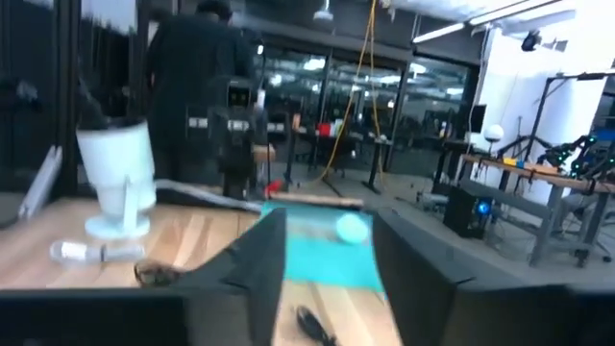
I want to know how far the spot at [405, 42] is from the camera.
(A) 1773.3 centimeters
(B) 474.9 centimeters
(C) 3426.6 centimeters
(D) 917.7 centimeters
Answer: (B)
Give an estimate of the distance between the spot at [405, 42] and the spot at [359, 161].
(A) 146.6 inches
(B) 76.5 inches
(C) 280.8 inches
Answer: (B)
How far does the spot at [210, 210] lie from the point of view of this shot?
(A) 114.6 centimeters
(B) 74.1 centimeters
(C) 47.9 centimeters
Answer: (B)
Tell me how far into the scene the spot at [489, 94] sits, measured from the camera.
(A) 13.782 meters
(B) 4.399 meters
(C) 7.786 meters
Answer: (B)
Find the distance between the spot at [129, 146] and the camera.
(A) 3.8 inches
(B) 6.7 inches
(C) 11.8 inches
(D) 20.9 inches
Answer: (D)
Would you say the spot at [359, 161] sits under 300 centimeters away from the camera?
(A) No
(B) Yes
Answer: (A)
